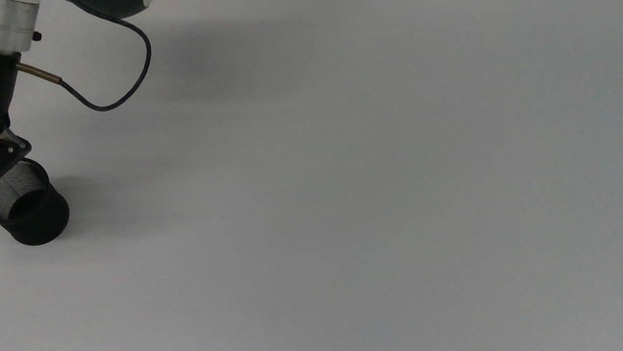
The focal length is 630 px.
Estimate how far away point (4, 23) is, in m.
0.561
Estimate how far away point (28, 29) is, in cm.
58.7
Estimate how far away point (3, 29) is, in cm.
56.2
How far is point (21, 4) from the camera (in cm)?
56.6
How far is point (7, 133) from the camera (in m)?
0.608
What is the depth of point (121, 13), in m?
0.659
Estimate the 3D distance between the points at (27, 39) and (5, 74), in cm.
3.8
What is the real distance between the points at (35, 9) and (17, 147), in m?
0.132
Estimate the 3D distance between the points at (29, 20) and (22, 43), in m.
0.022
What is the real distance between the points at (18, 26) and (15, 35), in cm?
0.9
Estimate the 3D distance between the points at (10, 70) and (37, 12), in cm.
6.1
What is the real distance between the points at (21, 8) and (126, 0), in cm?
10.9
